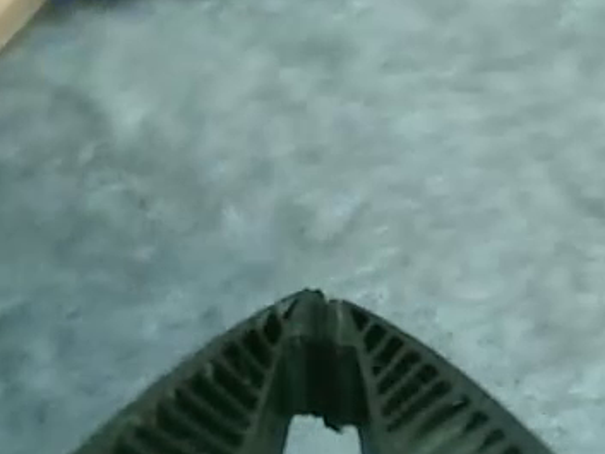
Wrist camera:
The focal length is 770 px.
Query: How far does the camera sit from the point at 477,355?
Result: approximately 15.6 cm
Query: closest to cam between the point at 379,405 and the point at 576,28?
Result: the point at 379,405
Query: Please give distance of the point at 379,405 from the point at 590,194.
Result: approximately 8.9 cm
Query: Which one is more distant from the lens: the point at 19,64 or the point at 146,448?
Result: the point at 19,64
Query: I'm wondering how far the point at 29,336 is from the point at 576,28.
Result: approximately 13.4 cm
